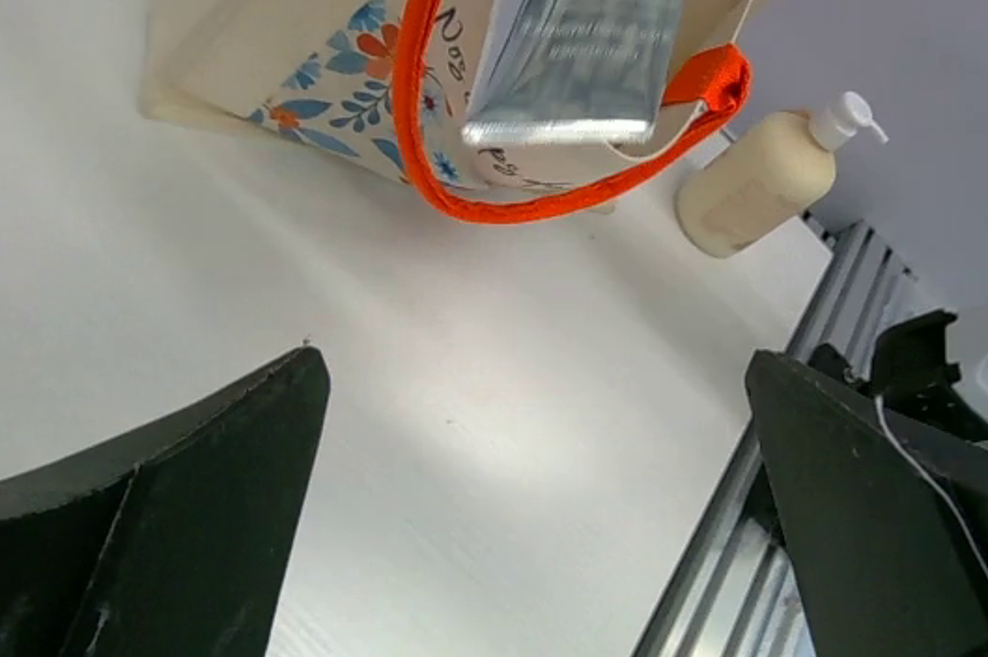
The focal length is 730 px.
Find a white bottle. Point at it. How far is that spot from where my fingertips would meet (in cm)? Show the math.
Where the fingertips would meet: at (540, 370), depth: about 14.9 cm
White bottle: at (777, 170), depth: about 54.9 cm
Forward = object depth - fingertip depth = 54.9 - 14.9 = 40.0 cm
Right of the fingertips: about 17.4 cm
Down from the fingertips: about -9.9 cm
Total distance = sqrt(forward^2 + right^2 + down^2) = sqrt(40.0^2 + 17.4^2 + (-9.9)^2) = 44.7 cm
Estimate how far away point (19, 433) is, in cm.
31.9
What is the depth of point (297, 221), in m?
0.438
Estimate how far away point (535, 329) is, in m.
0.495
